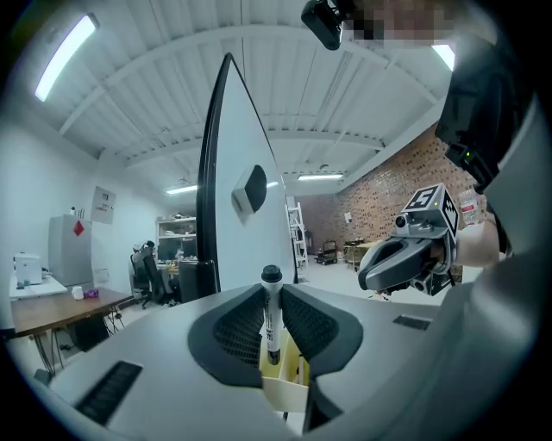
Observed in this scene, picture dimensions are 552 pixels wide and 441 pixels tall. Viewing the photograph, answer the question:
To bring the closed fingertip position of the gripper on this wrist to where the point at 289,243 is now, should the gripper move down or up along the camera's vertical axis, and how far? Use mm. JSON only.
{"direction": "down", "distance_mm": 164}

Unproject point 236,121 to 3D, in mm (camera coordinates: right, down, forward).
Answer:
(-82, -220, 253)

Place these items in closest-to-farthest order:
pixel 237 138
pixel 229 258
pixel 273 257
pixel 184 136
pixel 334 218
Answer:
pixel 229 258 → pixel 237 138 → pixel 273 257 → pixel 184 136 → pixel 334 218

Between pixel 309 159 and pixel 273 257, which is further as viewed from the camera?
pixel 309 159

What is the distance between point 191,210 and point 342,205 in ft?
15.133

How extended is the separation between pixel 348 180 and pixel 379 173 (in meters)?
1.185

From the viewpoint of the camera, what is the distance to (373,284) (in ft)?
0.402

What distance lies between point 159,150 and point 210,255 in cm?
295.2

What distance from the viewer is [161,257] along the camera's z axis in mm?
2537

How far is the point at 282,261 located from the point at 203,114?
215.7cm

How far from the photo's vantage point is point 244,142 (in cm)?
28.8

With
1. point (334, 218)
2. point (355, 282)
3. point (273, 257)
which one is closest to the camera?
point (273, 257)

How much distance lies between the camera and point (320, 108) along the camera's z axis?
154.7 cm

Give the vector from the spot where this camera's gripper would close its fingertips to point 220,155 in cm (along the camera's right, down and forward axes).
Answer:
(-8.6, -14.5, 6.6)

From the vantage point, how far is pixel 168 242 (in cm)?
273.1

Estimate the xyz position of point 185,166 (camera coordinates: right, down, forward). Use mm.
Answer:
(-1954, -1134, 2506)

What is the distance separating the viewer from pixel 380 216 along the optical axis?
2.601m

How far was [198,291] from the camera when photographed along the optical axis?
95mm

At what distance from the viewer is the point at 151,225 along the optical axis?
2.619 metres

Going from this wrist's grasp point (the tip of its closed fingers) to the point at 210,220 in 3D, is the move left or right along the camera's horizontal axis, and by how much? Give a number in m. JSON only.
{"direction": "left", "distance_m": 0.078}

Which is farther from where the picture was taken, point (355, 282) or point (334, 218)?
point (334, 218)

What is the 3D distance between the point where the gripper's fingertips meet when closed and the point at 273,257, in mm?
328

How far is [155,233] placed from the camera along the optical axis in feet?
8.843

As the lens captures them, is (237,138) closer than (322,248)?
Yes

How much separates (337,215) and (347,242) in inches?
51.23

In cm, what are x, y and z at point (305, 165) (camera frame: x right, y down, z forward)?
(87.8, -137.2, 329.1)

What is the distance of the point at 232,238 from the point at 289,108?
214.2 cm
